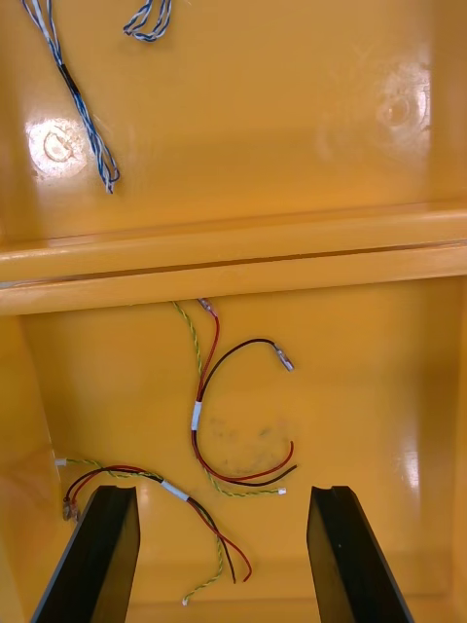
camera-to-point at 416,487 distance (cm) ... 29.0
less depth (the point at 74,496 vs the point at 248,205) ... point at 248,205
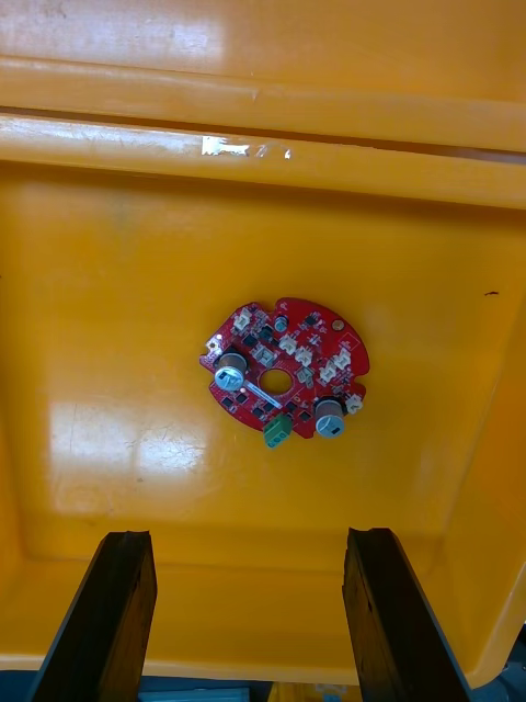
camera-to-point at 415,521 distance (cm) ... 30.1
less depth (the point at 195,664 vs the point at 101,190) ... point at 101,190
